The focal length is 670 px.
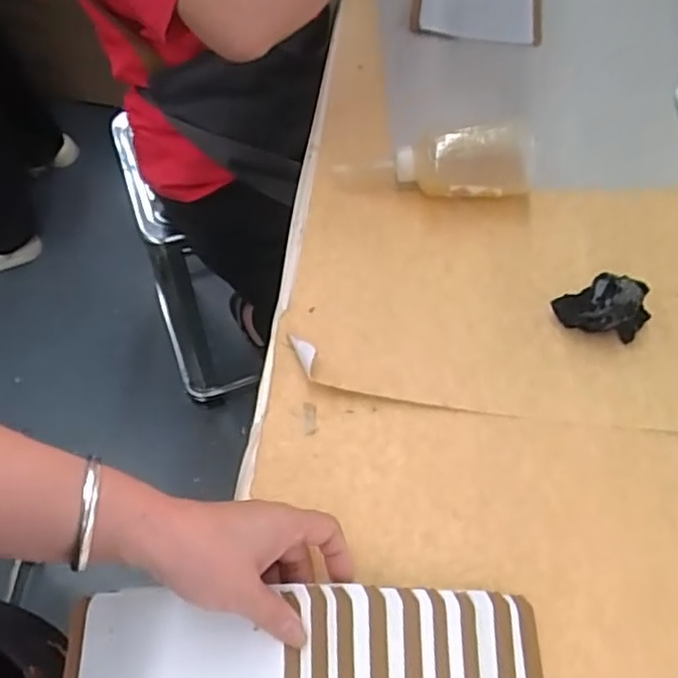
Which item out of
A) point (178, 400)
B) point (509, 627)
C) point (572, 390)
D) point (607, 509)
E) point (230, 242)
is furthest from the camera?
point (178, 400)

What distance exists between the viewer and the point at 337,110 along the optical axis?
2.199 ft

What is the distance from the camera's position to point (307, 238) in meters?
0.568

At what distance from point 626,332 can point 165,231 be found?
65.1cm

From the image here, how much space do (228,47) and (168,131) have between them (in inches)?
12.21

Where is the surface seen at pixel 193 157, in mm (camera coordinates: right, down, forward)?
(-175, -218, 801)

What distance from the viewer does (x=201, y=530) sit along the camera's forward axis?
0.356 metres

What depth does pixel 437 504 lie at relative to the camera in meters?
0.463

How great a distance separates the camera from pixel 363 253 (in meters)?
0.562

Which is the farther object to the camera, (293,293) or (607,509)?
(293,293)

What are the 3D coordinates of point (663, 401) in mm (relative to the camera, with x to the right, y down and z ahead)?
(241, 47, 494)

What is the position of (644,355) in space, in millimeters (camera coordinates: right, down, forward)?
(236, 12, 515)

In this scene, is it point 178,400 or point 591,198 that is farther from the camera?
point 178,400

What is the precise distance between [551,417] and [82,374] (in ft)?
4.114

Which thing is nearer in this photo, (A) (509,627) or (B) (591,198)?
(A) (509,627)

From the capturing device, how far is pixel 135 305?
4.786 ft

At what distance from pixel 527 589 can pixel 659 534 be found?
0.101 metres

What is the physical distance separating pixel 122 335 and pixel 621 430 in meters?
1.196

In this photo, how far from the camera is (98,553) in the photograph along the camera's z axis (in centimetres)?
34.6

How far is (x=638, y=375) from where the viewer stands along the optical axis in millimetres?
507

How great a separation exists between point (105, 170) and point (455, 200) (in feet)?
4.036

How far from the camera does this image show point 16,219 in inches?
63.94

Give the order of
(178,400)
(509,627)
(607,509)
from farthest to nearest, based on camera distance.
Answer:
(178,400) > (607,509) > (509,627)
